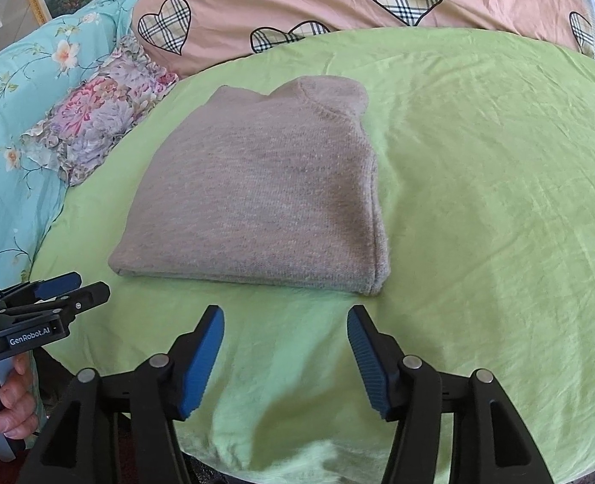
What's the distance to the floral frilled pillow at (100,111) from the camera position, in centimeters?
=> 46.8 centimeters.
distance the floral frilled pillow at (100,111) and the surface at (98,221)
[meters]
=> 0.388 meters.
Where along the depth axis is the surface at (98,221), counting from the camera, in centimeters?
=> 32.0 centimeters.
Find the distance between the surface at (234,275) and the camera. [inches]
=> 6.8 inches.
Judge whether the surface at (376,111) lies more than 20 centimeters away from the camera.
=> Yes.
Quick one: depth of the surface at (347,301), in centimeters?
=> 16.1 centimeters.
